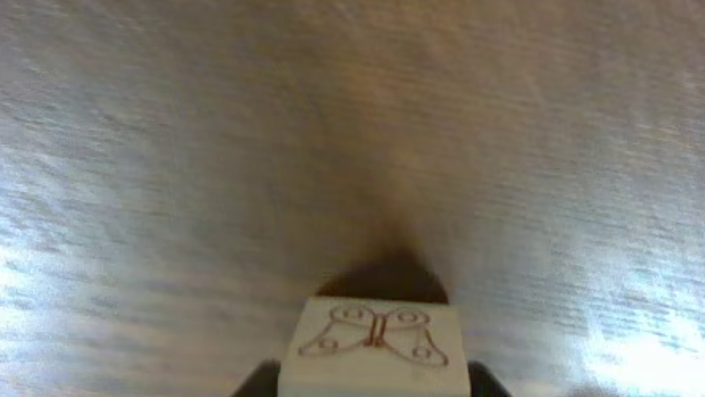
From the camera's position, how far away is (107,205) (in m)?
0.104

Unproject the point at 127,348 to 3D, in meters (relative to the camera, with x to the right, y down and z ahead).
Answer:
(-0.051, 0.034, 0.118)

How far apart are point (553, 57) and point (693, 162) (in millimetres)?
34

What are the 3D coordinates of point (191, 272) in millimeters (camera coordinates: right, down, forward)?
(-34, 15, 109)

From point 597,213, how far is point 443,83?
4.0cm

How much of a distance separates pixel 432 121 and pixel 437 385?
0.149ft

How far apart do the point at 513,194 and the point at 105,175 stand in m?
0.079

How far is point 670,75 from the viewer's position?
88mm

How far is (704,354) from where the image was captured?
10.9 cm

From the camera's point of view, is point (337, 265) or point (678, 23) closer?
point (678, 23)

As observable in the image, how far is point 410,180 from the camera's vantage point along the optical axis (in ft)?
0.322

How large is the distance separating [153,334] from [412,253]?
61mm

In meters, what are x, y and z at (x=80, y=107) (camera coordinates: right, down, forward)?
(-0.051, -0.017, 0.097)

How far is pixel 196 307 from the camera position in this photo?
11.2 cm

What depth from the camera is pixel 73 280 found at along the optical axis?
0.111m

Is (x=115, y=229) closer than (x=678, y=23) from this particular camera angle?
No

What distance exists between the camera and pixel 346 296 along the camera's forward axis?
109 millimetres

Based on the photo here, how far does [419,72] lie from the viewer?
3.57 inches

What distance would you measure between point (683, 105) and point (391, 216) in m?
0.056

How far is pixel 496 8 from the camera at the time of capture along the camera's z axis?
86 millimetres
